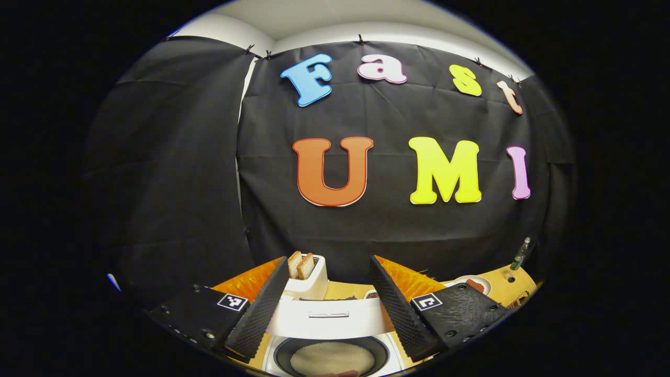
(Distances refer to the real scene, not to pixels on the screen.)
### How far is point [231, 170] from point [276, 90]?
47.0 centimetres.

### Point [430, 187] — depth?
54.9 centimetres.

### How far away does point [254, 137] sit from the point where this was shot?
63.3 centimetres.

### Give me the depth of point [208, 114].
46.8 centimetres.

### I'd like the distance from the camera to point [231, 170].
60.4 centimetres.

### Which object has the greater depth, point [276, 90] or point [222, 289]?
Point [276, 90].

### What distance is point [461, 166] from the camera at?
51.1 centimetres.

